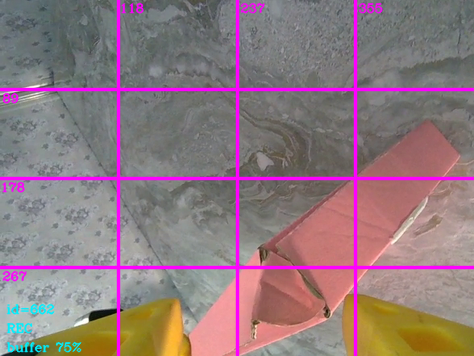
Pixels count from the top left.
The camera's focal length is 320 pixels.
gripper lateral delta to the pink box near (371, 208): 4.4 centimeters right
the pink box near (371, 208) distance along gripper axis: 4.2 centimeters
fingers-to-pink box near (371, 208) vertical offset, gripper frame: 1.2 centimeters up
